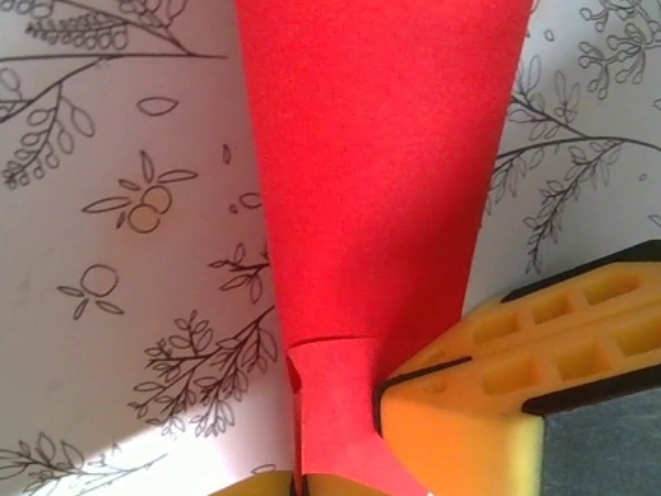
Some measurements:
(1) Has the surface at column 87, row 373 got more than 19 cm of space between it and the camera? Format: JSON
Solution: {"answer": false}
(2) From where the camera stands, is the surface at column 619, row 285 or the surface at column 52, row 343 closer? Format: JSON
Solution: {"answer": "surface at column 52, row 343"}
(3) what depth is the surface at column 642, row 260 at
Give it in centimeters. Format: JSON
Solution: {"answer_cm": 12.7}
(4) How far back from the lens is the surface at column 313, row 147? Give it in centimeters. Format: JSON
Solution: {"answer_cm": 11.1}
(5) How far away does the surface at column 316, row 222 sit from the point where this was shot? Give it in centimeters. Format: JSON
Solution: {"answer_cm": 11.4}
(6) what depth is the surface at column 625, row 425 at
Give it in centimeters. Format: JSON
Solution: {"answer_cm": 9.3}
